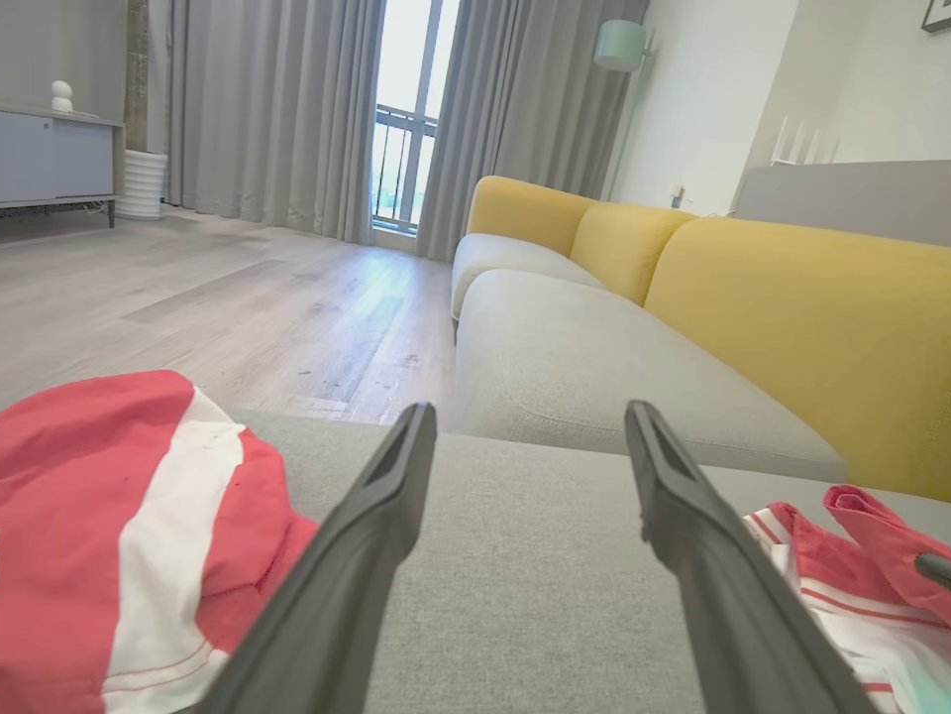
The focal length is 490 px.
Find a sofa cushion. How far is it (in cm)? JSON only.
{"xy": [569, 353], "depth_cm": 79.2}
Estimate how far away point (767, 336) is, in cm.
102.9
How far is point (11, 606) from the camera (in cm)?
17.1
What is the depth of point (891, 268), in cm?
78.9
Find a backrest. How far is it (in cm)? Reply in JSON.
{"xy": [938, 350], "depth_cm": 67.1}
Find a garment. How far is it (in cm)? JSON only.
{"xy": [102, 536], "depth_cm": 19.7}
